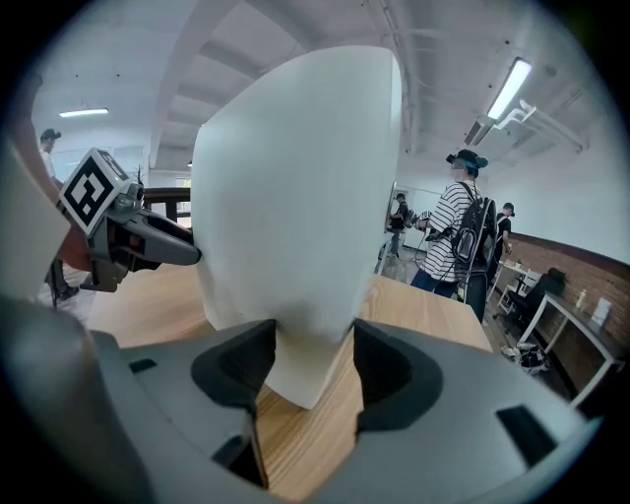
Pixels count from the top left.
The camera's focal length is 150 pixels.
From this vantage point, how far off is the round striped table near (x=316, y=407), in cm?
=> I can't tell, because I don't see any round striped table.
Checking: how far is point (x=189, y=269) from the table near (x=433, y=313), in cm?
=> It's about 76.0 centimetres.
